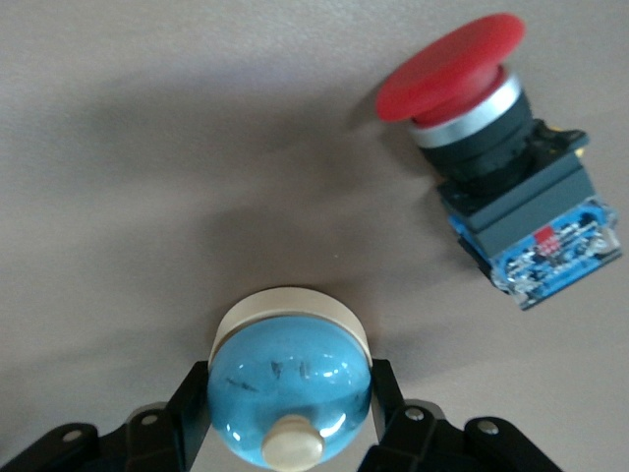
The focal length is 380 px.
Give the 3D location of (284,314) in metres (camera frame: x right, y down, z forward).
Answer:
(-0.011, 0.027, 0.132)

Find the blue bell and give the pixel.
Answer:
(290,394)

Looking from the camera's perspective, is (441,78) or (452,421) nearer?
(441,78)

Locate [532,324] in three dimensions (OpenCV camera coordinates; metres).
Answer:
(0.086, 0.035, 0.151)

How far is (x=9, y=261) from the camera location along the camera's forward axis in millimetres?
134

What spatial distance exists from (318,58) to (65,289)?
121 mm

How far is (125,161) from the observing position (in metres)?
0.121

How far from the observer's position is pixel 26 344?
0.149 meters

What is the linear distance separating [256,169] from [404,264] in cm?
6.2

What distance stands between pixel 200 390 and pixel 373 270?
7.7cm

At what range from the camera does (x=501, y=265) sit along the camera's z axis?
10.8cm

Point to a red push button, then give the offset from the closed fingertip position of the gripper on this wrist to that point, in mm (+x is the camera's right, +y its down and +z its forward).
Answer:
(491,147), offset (54, -82, -69)

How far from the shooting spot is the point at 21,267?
13.5cm

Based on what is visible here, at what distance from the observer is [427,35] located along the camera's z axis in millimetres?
108

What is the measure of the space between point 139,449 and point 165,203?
0.073 m

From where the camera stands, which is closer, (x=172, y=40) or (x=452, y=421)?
(x=172, y=40)

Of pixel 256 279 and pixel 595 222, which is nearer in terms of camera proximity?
pixel 595 222

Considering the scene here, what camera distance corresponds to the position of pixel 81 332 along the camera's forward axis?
14.7 cm

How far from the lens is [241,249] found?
0.134m
